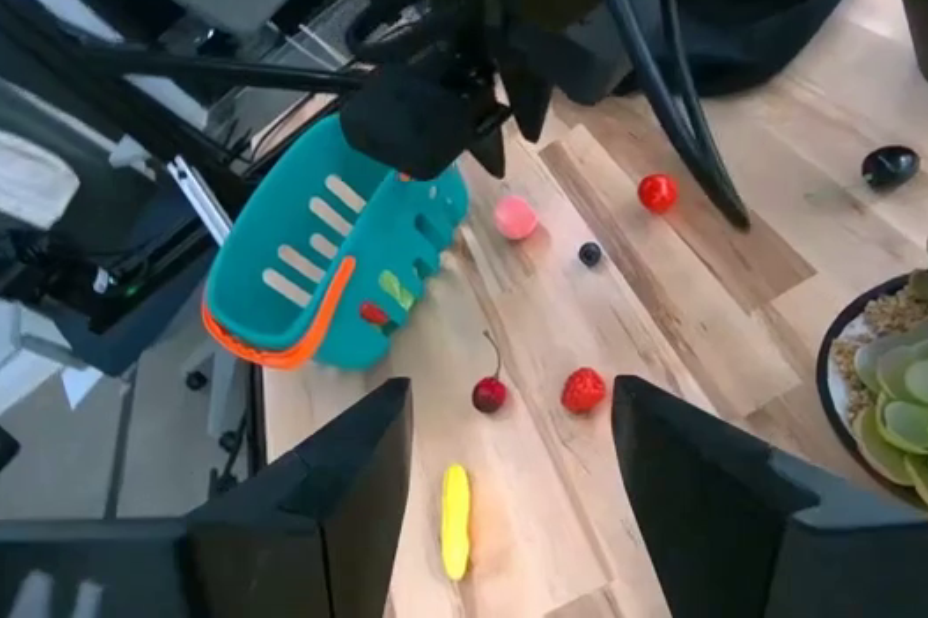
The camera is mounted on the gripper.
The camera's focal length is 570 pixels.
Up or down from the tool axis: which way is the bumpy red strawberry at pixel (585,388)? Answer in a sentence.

Shift down.

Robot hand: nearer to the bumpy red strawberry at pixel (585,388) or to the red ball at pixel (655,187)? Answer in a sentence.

It's the bumpy red strawberry that's closer.

